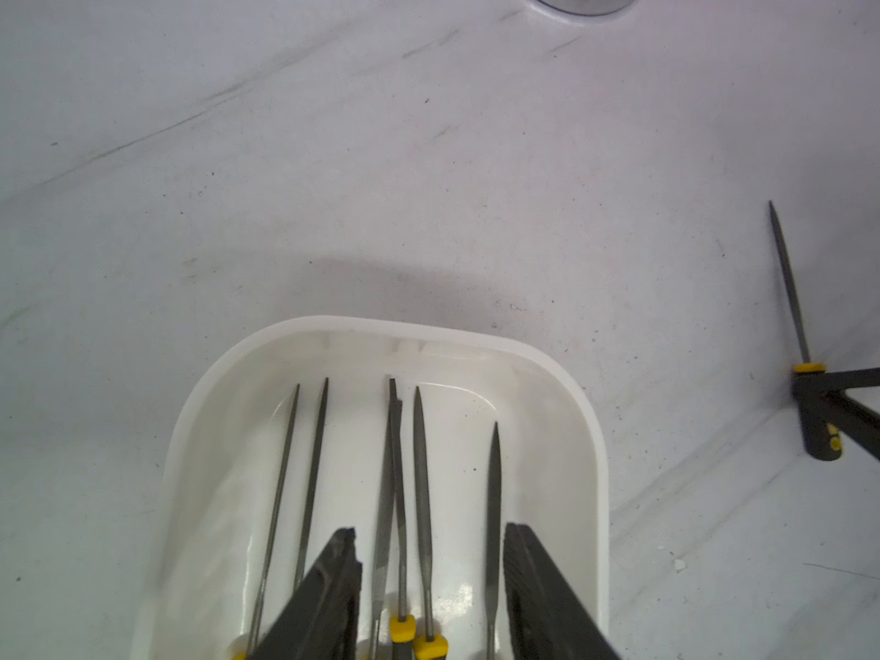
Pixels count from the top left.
<question>How far above or below the gripper's pointing line is the blade located at column 776, row 227 in the wrist camera image?</question>
<answer>Just 28 millimeters up.</answer>
<question>Is the blade located at column 776, row 227 leftwards compared to the claw? Write 1 for yes and 0 for no.</question>
<answer>0</answer>
<question>What advance is still needed to bring the fingertips level with the blade located at column 776, row 227?</question>
<answer>Around 219 millimeters to go.</answer>
